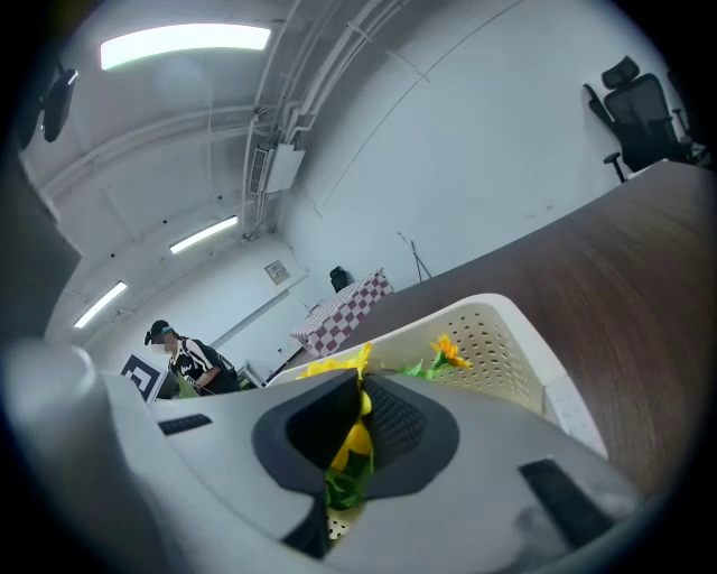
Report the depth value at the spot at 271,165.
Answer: 1.99 m
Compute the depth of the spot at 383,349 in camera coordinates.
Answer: 0.17 m
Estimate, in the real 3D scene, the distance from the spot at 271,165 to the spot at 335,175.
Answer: 0.96 m
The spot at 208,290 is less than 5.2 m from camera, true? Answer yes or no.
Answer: Yes
